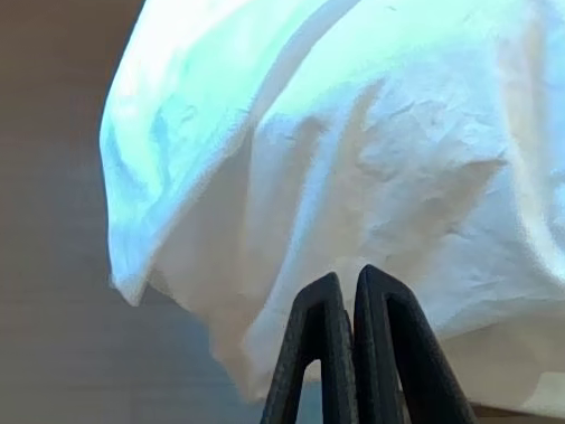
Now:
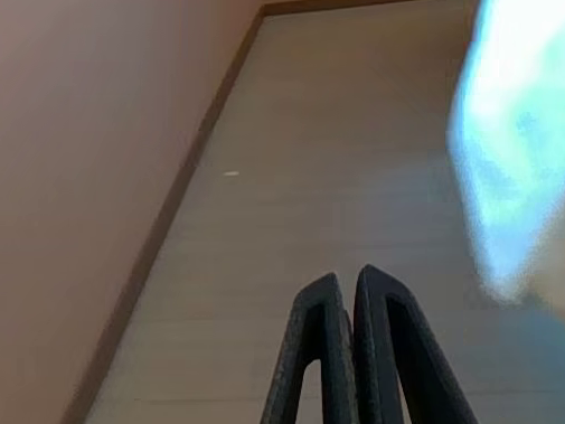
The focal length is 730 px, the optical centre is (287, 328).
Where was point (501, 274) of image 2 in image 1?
[127, 275]
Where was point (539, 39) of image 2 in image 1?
[178, 51]
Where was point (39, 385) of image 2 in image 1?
out of view
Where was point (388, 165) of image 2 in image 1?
[83, 150]
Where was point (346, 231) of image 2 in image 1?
[31, 214]
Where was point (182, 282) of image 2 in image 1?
out of view
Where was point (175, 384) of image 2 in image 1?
out of view
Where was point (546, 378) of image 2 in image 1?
[214, 372]
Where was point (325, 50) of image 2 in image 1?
[28, 21]
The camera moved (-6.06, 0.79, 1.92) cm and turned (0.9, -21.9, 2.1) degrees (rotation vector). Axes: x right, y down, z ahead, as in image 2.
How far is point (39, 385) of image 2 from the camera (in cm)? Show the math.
Match in image 1: out of view, so can't triangulate
Estimated depth ≈ 102.5 cm
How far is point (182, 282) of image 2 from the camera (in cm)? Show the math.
Match in image 1: out of view, so can't triangulate
Estimated depth ≈ 138.8 cm
